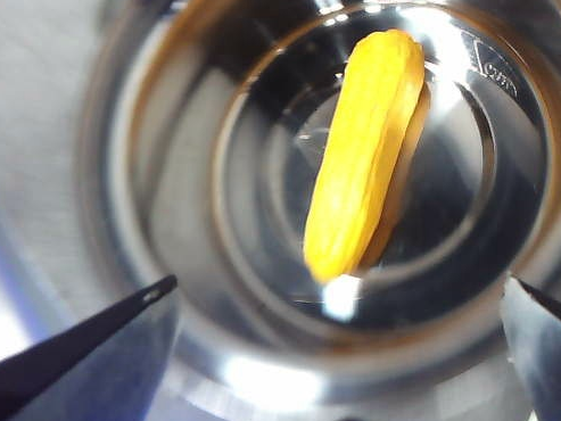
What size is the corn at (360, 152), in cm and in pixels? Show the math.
Physical size ≈ 13.3 cm
Edge pixels: (320, 282), (398, 31)
Size in the image = sqrt((398 - 320)^2 + (282 - 31)^2) = 263 px
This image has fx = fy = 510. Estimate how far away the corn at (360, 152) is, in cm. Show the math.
Distance from the camera = focal length * physical size / size in the image = 510 * 13.3 / 263 = 25.8 cm
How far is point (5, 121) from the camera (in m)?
0.447
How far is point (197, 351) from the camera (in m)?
0.198
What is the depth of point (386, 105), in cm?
25.3
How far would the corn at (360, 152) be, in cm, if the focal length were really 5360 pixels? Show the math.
Distance from the camera = focal length * physical size / size in the image = 5360 * 13.3 / 263 = 271.1 cm
